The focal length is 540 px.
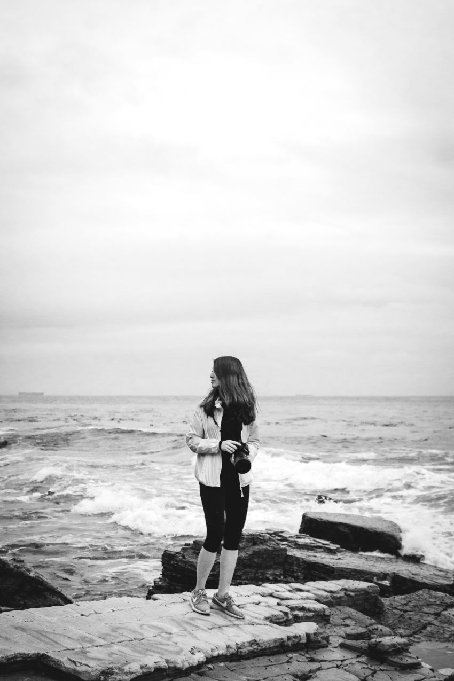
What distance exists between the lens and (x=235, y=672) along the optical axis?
3920mm

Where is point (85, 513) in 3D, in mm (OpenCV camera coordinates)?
(-3448, 4208, 13023)

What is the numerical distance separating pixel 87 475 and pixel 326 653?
14.9 metres

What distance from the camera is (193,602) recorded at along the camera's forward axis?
15.4 feet

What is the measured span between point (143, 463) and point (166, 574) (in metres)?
15.6

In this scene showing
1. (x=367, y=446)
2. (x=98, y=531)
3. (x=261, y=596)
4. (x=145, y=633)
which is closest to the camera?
(x=145, y=633)

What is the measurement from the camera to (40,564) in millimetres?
8805

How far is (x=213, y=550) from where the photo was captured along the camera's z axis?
4645 mm

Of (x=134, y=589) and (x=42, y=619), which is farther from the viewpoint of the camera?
(x=134, y=589)

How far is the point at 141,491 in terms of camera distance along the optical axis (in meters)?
15.4

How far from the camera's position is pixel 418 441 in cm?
2984

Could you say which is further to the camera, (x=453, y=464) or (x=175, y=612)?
(x=453, y=464)

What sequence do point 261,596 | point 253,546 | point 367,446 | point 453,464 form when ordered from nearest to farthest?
point 261,596 → point 253,546 → point 453,464 → point 367,446

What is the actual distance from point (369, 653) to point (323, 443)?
27.2m

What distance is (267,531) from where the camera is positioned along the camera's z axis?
8.23 meters

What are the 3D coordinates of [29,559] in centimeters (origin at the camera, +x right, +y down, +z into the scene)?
(-333, 370, 904)

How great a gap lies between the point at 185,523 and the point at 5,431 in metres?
28.2

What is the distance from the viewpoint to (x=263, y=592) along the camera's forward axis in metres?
5.51

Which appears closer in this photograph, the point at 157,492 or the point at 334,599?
the point at 334,599

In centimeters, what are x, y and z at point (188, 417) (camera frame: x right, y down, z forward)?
(-425, 856, 5962)

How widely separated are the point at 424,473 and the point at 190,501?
870 centimetres

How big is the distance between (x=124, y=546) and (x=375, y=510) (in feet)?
21.8

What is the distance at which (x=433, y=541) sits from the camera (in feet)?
33.6
